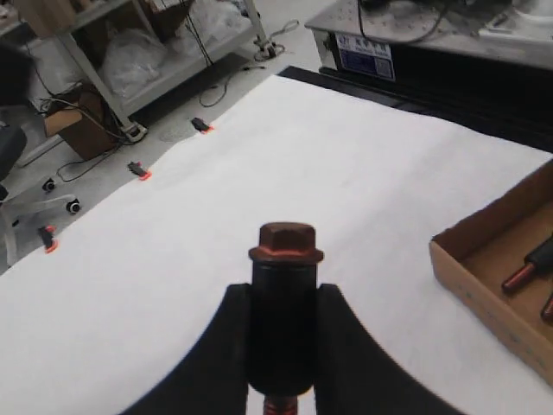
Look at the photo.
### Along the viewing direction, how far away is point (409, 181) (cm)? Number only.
48.9

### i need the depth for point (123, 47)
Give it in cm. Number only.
251.2

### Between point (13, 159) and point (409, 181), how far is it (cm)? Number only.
192.4

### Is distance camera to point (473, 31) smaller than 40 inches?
Yep

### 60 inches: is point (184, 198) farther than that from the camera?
Nope

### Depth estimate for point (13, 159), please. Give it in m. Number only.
1.885

